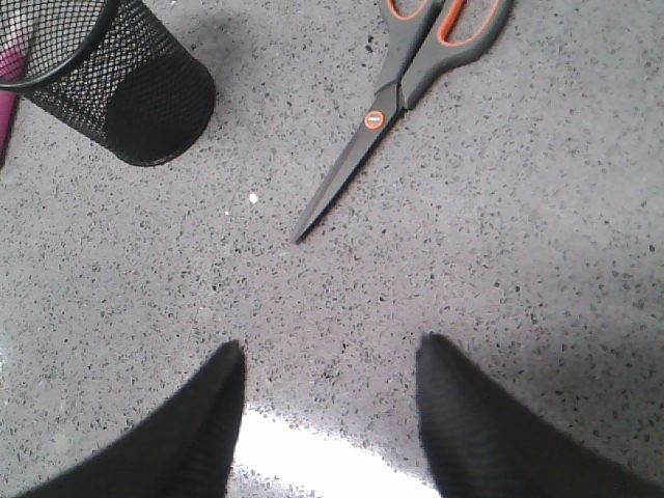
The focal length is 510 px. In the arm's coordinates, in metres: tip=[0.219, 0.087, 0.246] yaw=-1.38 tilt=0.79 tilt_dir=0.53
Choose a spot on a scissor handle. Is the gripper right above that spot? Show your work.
Scissor handle: pixel (439, 56)
Where the gripper would land: (431, 404)
Error right in the image ≈ 0.026 m
Error up in the image ≈ 0.175 m
Image right, in the arm's axes = (cos(yaw), sin(yaw)) = (cos(-1.38), sin(-1.38)) = (0.190, -0.982)
Image up, in the arm's axes = (-sin(yaw), cos(yaw)) = (0.982, 0.190)
Move = error right × image right + error up × image up = 0.026 × (0.190, -0.982) + 0.175 × (0.982, 0.190) = (0.177, 0.008) m
New position = tip + move = (0.219, 0.087) + (0.177, 0.008) = (0.396, 0.095) m
Distance to move = √(0.177² + 0.008²) = 0.177 m
Lined up (within 0.02 m)? 0.177 ≥ 0.02, so no
